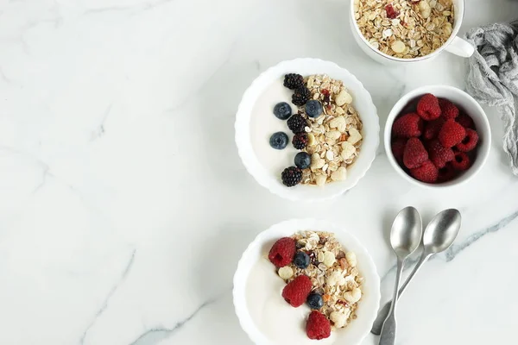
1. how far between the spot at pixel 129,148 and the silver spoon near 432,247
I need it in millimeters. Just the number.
307
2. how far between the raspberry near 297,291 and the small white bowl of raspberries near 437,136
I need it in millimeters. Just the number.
189
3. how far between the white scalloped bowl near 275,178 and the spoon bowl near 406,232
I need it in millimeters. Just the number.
134
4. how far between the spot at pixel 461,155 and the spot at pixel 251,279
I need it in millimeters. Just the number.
224
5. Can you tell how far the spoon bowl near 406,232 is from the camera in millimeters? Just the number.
803
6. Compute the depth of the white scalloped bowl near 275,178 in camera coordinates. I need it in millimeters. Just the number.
797
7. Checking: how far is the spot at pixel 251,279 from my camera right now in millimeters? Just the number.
787
